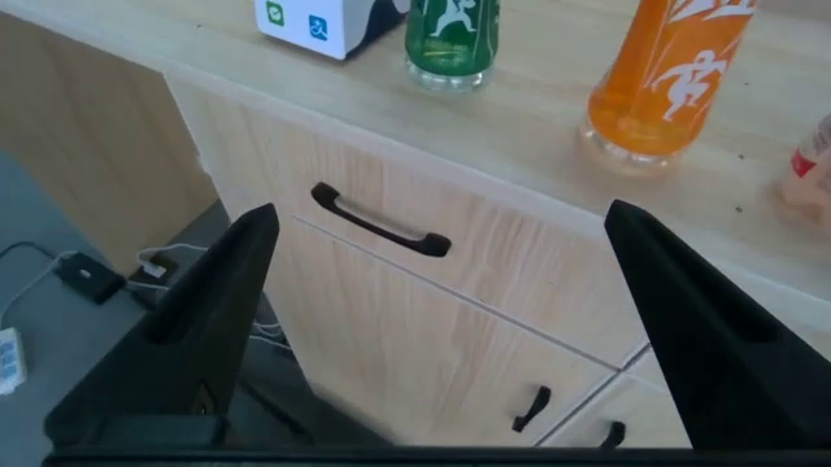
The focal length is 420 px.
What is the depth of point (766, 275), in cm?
23.6
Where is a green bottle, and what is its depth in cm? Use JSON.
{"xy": [455, 25], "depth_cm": 28.7}
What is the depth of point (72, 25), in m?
0.39
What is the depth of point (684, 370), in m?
0.09
